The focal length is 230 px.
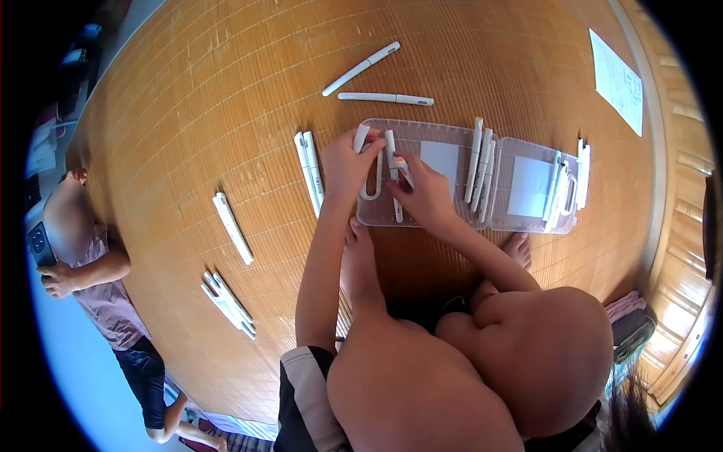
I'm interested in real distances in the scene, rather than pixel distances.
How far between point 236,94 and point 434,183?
328 mm

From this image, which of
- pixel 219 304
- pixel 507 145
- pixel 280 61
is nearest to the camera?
pixel 280 61

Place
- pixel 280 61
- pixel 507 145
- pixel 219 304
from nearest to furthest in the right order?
pixel 280 61
pixel 507 145
pixel 219 304

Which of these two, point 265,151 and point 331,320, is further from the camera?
point 265,151

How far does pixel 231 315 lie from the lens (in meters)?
0.421

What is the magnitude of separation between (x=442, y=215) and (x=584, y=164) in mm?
365

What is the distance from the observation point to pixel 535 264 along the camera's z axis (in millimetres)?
384

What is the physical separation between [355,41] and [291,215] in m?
0.289

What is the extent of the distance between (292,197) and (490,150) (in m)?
0.311

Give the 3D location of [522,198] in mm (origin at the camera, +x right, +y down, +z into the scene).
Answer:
(266, -53, 340)

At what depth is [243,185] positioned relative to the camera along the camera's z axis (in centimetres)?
32.6

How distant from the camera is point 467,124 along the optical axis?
1.000ft

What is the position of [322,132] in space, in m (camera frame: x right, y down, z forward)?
(-0.071, -0.140, 0.309)

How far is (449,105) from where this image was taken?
295 millimetres

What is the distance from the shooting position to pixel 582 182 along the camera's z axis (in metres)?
0.312

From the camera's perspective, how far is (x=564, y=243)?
367mm

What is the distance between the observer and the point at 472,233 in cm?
27.4

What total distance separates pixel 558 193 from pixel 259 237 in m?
0.543

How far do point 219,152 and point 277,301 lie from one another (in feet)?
0.960

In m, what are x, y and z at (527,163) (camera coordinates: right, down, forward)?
(0.270, -0.113, 0.317)

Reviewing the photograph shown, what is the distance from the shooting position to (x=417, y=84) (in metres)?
0.284

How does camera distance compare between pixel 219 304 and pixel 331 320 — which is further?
pixel 219 304
